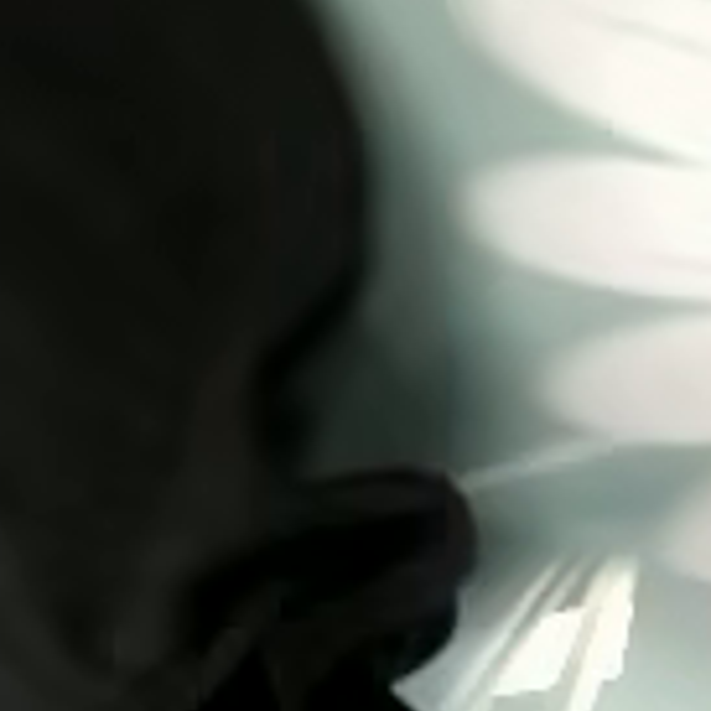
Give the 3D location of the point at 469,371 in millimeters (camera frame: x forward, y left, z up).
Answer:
(158, -15, -2)

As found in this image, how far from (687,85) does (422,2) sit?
3.0 cm

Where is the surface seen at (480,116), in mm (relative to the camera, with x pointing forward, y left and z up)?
(137, -14, 27)

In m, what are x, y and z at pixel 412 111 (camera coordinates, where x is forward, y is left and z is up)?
(0.141, -0.007, 0.028)

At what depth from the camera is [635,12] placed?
0.12 m

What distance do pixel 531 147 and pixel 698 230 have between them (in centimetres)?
2.0

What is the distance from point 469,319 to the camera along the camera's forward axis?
0.504 feet

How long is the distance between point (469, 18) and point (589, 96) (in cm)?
1.5

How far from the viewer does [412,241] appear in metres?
0.15

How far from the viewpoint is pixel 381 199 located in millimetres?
150

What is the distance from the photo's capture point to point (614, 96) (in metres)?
0.13

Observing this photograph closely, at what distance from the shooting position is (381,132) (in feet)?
0.48

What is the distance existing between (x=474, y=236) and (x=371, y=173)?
15 mm

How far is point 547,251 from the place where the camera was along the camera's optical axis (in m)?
0.14

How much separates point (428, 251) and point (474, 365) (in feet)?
0.06

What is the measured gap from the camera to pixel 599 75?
0.419 ft

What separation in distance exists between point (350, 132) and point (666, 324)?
0.04 metres

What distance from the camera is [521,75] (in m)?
0.13
